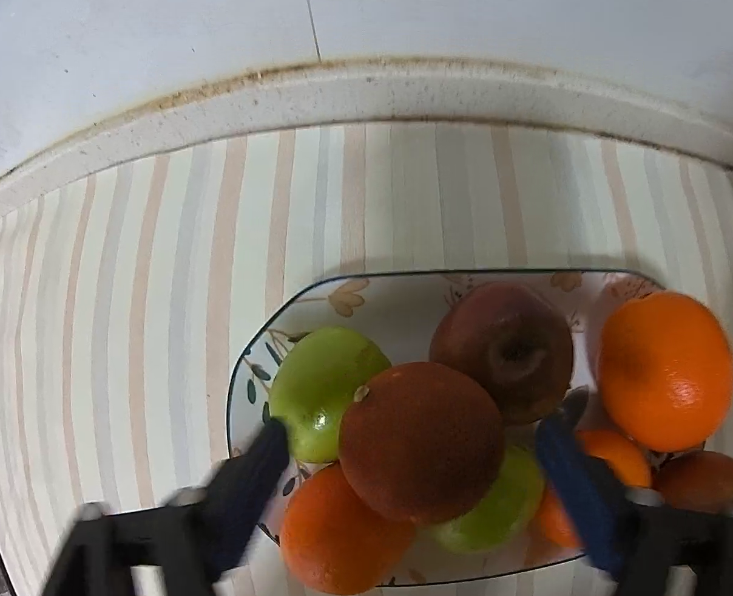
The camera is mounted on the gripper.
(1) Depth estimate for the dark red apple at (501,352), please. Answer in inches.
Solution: 5.2
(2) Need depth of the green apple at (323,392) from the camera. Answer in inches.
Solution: 5.5
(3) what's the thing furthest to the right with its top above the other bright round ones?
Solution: an orange
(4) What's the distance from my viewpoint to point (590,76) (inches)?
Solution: 7.1
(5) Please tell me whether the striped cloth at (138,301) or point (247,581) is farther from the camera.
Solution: striped cloth at (138,301)
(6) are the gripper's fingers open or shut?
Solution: the two fingers are apart, so the gripper is open.
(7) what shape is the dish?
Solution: long with rounded corners
